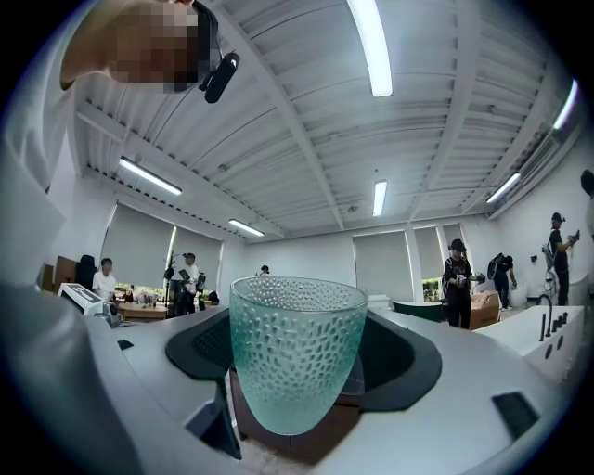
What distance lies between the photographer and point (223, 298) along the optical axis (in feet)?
13.862

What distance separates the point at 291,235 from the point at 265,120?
3.555 metres

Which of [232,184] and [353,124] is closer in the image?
[353,124]

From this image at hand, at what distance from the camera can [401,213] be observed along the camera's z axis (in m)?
3.311

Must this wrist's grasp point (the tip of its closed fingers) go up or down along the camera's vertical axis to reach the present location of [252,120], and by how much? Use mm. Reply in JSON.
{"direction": "up", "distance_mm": 1422}

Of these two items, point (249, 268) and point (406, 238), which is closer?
point (406, 238)

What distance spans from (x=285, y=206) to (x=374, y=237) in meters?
2.692

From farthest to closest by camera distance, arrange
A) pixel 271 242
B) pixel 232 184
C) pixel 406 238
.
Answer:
1. pixel 271 242
2. pixel 406 238
3. pixel 232 184

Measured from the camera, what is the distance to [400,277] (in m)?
3.211

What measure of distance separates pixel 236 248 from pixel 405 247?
561.2 cm

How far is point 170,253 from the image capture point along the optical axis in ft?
9.916

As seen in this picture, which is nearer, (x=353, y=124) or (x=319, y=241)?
(x=353, y=124)

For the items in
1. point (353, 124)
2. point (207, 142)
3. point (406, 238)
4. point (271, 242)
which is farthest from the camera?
point (271, 242)

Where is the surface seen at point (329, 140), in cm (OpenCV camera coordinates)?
(39.9, -126.8, 154.6)

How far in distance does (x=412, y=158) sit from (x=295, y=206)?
2.449 m

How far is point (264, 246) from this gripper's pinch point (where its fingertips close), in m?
5.212

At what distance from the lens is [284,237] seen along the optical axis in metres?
4.692

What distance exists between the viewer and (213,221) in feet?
12.817

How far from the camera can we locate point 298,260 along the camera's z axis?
4.485 m

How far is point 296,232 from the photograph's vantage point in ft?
15.003

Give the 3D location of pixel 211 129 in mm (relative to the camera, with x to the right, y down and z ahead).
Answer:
(-1081, -1363, 1290)

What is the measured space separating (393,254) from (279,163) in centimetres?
364.0

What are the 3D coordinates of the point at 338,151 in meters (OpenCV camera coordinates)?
(0.550, -1.223, 1.717)

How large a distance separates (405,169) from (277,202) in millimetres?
2567

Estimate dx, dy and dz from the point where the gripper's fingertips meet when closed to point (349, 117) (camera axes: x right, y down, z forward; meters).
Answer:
(0.579, -1.435, 1.120)

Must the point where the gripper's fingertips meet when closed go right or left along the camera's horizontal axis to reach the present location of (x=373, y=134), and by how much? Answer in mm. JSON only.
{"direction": "right", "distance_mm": 945}

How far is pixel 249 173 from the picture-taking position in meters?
2.119
